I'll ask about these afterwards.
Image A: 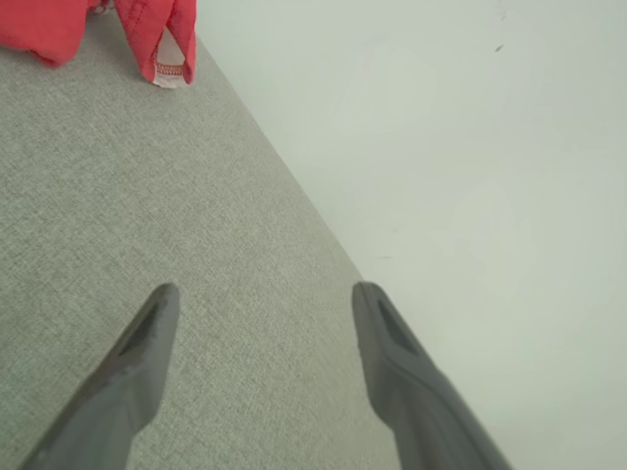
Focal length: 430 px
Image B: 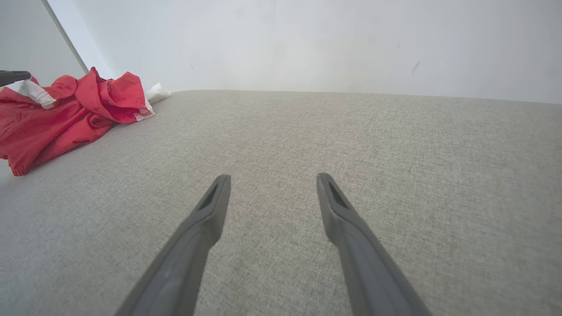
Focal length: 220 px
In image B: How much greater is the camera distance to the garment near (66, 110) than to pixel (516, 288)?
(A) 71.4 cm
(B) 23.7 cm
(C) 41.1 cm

B

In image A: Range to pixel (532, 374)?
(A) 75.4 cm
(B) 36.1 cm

A

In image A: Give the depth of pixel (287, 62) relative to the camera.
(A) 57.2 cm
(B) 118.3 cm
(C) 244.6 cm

A

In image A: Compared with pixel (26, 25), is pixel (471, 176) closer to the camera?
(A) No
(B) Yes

A

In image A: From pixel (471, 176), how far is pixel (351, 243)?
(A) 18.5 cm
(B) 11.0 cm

A

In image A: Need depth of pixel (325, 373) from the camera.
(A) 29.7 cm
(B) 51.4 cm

A

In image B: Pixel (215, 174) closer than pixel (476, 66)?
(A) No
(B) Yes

B

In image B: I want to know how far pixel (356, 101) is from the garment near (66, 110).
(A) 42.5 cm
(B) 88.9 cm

A

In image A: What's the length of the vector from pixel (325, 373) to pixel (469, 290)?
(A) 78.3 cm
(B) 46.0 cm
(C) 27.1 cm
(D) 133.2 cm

B

